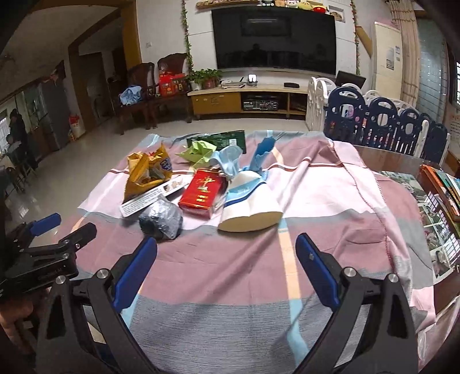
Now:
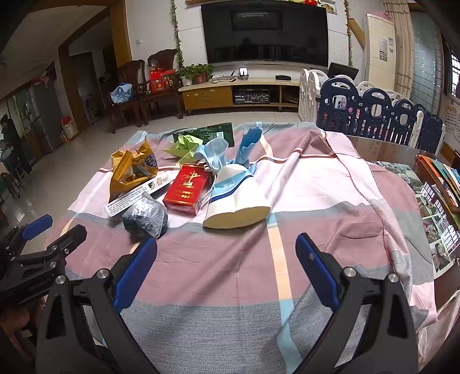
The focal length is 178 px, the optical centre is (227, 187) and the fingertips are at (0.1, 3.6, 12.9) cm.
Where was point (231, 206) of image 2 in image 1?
[245, 210]
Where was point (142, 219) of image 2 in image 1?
[159, 220]
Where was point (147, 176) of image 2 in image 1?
[162, 179]
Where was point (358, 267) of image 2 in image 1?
[362, 270]
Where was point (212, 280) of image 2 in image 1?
[226, 280]
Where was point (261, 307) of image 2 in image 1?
[272, 306]
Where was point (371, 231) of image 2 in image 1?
[375, 237]
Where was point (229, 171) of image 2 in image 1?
[244, 177]
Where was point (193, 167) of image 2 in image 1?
[207, 172]
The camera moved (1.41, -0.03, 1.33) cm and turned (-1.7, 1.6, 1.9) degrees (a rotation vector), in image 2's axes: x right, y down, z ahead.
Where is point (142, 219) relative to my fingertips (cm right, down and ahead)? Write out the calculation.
Same point in image 1: (159, 220)
Lens distortion: too large to triangulate
Estimated depth ≈ 21.4 cm
Right of the camera ≈ -11.4 cm
Down from the camera ≈ 4.3 cm
Offset = (right, down, depth) - fingertips = (-11.4, 4.3, 21.4) - (0.1, 3.6, 12.9) = (-11.5, 0.7, 8.5) cm
If I closed now, would that point be between the fingertips? no
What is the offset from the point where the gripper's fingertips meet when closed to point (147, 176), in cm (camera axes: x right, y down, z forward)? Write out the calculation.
Same point in image 1: (162, 179)
Lens distortion: small
Corrected for the turn = (162, 179) rotated by (1.7, -1.6, -1.9) degrees = (156, 176)
Disparity in x = 156 - 147 = 9 px, too small to triangulate
Estimated depth ≈ 30.2 cm
Right of the camera ≈ -14.7 cm
Down from the camera ≈ -1.9 cm
Offset = (right, down, depth) - fingertips = (-14.7, -1.9, 30.2) - (0.1, 3.6, 12.9) = (-14.8, -5.5, 17.3) cm
If I closed now, would that point be between the fingertips? no
